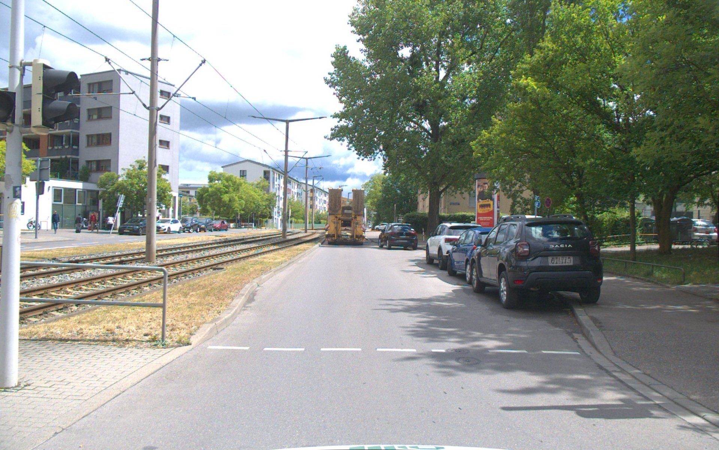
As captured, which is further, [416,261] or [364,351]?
[416,261]

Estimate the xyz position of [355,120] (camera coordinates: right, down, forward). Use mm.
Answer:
(-694, -6722, 42511)

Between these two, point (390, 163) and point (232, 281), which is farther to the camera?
point (390, 163)

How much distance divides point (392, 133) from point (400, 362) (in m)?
35.9

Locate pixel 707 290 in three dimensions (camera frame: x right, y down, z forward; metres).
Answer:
(7.52, 1.44, 13.29)

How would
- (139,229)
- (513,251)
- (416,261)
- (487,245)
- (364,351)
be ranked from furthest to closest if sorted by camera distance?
1. (139,229)
2. (416,261)
3. (487,245)
4. (513,251)
5. (364,351)

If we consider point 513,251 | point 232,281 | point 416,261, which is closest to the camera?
point 513,251

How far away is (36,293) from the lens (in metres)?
12.8

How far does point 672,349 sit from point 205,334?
5948 mm

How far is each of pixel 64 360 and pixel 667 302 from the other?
10.3 m

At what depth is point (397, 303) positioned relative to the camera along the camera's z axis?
465 inches

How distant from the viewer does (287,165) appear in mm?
51548

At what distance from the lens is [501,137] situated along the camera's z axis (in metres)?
24.0

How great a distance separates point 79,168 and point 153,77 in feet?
174

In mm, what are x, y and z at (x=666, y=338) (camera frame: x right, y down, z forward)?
(3976, 1479, 7989)

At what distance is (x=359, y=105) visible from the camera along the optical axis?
42.1 metres

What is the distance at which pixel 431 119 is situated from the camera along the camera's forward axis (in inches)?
1644

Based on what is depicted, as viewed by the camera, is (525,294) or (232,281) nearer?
(525,294)

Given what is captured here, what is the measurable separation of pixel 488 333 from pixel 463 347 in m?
1.08

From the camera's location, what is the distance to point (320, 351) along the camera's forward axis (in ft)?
24.3

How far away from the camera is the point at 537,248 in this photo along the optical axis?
430 inches

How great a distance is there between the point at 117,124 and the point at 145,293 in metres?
59.7

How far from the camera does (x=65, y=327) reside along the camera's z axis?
799 cm
